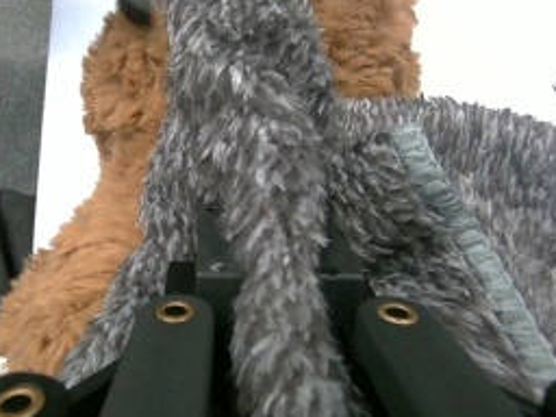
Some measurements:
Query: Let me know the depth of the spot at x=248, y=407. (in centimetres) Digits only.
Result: 6.5
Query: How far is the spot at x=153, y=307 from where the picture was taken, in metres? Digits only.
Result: 0.070
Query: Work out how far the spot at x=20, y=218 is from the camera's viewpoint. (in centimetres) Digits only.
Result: 35.6
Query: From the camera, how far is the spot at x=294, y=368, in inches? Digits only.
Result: 2.6
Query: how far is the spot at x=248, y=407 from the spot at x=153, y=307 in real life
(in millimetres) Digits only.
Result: 20
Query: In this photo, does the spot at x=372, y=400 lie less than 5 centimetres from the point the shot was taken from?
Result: no
